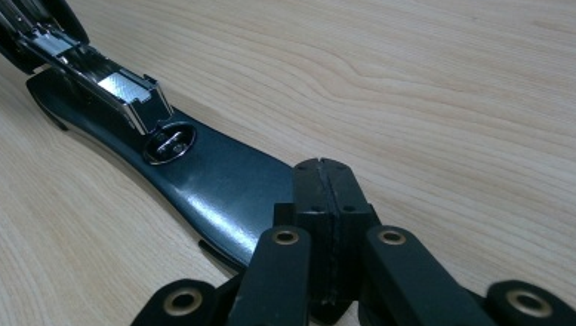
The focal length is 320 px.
I need to know: is point (x=245, y=73) nearer the camera than point (x=3, y=297) is? Yes or no? no
Compute the depth of point (x=80, y=91) in camera coordinates. Measure in inches. 6.9 in
Is point (x=510, y=191) nearer the camera than point (x=310, y=224), or is it the reverse? point (x=310, y=224)
i need the depth for point (x=535, y=80)
Measure in inches. 7.1 in
Say the depth of point (x=413, y=70). Measure in inches. 7.8 in
dist point (x=310, y=224) to point (x=510, y=191)? Measure in inches. 4.4 in
